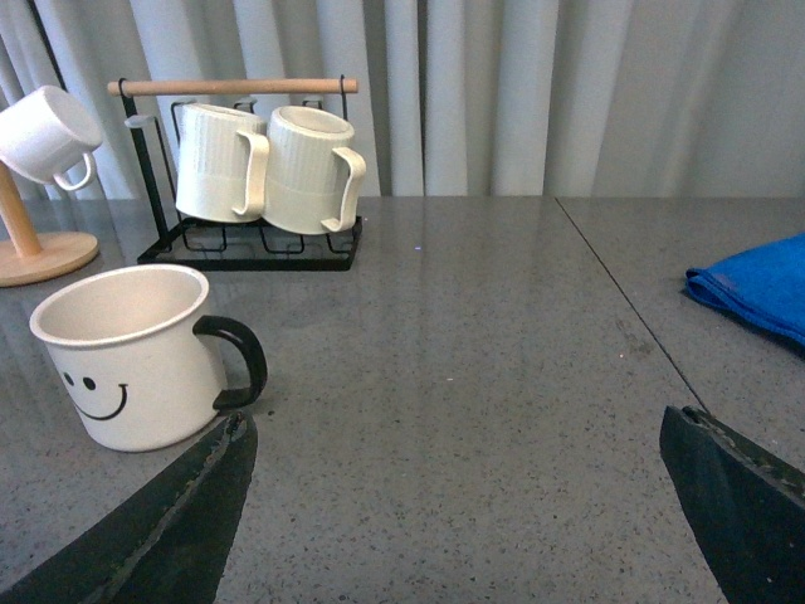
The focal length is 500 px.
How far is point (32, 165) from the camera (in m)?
0.477
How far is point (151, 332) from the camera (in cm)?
26.6
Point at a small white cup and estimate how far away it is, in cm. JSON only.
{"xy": [224, 144], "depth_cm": 44.6}
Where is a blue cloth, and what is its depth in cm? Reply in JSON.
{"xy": [759, 283], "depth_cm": 43.0}
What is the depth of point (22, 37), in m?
0.636
